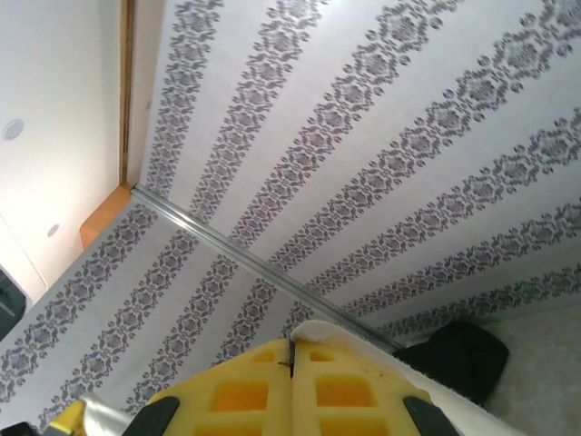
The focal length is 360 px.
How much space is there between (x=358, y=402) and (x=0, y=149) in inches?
102.08

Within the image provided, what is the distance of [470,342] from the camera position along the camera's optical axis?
2.619ft

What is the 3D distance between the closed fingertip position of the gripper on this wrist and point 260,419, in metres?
0.036

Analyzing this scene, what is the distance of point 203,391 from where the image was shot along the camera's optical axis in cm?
6.5

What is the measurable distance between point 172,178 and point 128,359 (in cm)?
45.0

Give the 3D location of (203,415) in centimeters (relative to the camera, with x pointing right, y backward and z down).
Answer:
(-1.4, -5.8, 3.2)

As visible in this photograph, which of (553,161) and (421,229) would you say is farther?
(421,229)

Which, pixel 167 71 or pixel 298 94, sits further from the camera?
pixel 167 71

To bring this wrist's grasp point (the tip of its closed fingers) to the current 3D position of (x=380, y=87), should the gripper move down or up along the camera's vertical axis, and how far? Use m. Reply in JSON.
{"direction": "up", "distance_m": 0.235}

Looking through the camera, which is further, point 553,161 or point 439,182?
point 439,182

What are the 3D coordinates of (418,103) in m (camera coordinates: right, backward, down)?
(0.189, -0.524, -0.175)

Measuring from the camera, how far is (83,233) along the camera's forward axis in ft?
12.223

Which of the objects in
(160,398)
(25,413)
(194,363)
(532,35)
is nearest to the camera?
(160,398)

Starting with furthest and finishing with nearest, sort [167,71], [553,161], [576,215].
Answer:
[167,71] → [576,215] → [553,161]

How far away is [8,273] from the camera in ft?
9.839

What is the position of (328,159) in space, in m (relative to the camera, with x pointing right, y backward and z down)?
(0.071, -0.675, -0.118)

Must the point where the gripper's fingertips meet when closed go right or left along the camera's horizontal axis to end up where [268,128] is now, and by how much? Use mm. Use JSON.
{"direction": "left", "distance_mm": 43}

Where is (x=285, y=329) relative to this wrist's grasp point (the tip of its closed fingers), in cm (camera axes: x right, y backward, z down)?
(-1.6, -94.4, 27.6)

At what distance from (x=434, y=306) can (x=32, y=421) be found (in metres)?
0.930

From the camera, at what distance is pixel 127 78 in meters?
2.626

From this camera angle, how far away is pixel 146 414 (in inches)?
2.31

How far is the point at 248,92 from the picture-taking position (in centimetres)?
63.0

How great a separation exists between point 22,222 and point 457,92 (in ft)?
10.307

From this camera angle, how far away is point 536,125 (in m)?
0.481

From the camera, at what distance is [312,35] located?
0.509 meters

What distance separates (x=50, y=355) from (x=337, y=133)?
0.770m

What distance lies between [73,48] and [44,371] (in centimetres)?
190.2
